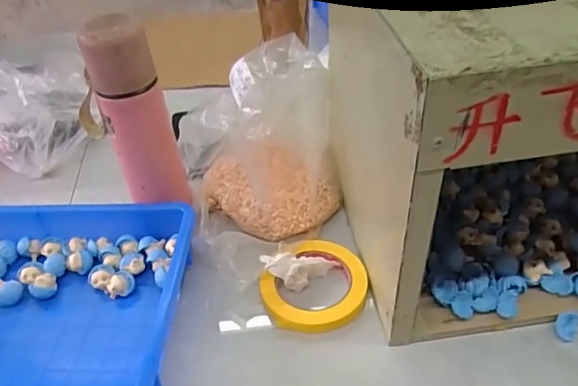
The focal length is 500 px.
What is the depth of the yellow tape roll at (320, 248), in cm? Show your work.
Edges: (258, 283), (369, 283)
True size ≈ 11.6 cm
Size in pixels = 369 − 258 = 111 px
Depth = focal length × true size ÷ size in pixels = 500 × 11.6 ÷ 111 = 52.3 cm
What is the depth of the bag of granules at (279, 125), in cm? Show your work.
Edges: (272, 39), (272, 240)
True size ≈ 23.1 cm
Size in pixels = 240 − 39 = 201 px
Depth = focal length × true size ÷ size in pixels = 500 × 23.1 ÷ 201 = 57.5 cm
